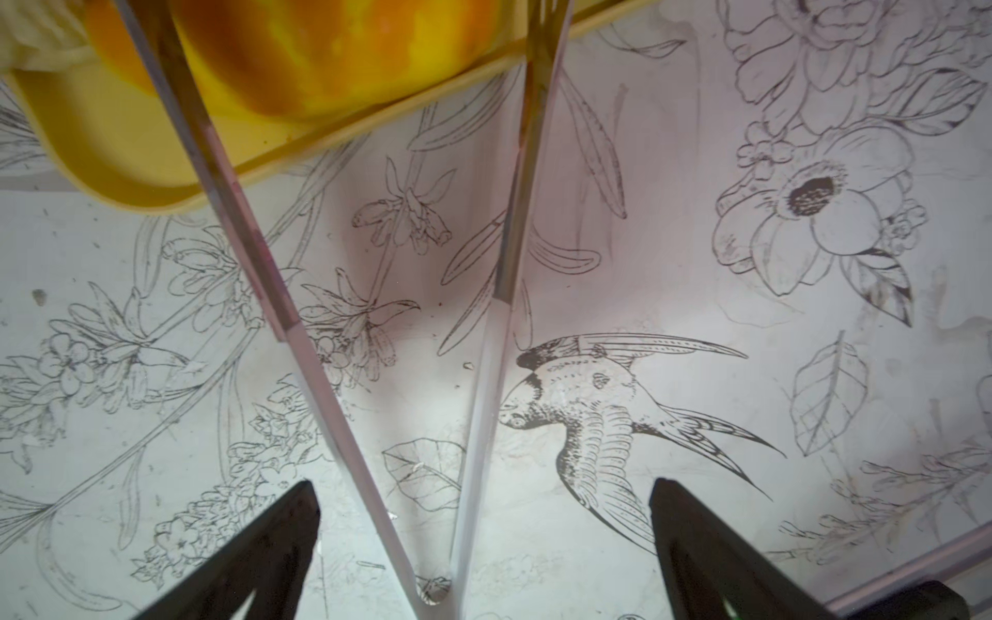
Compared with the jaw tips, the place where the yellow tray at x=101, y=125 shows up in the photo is higher.
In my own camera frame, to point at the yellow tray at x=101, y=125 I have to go up.
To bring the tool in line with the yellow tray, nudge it left.
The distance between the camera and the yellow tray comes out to 127 millimeters.
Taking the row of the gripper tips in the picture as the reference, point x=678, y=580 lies below it.
